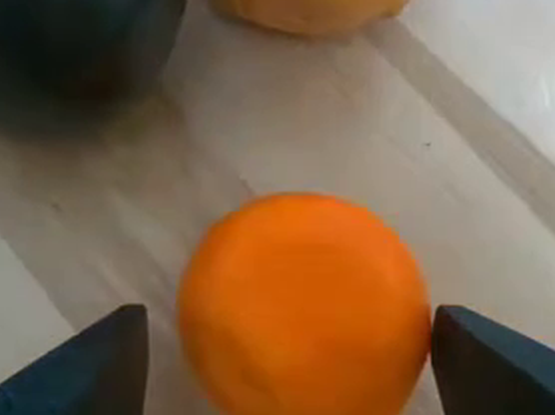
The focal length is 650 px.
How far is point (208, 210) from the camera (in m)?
0.132
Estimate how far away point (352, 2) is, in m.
0.117
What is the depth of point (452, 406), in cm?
9.8
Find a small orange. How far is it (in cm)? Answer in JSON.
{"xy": [304, 306], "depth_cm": 10.3}
